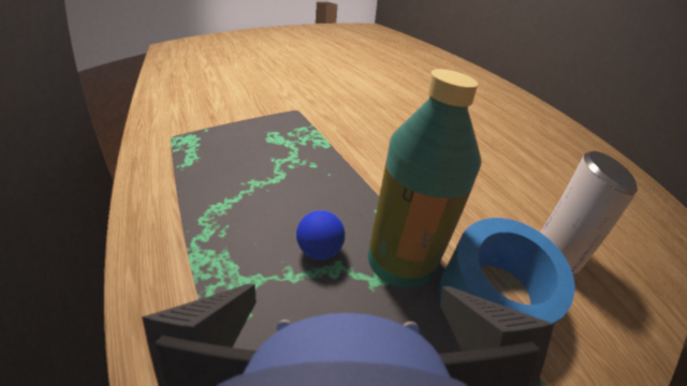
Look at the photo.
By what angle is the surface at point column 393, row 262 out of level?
90 deg
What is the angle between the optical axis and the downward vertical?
50 deg
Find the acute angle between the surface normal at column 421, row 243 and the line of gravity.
90 deg
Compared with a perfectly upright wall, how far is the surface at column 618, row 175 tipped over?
90 deg
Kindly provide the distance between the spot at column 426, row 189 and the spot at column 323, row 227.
96 mm
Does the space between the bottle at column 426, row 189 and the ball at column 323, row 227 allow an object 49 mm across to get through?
No
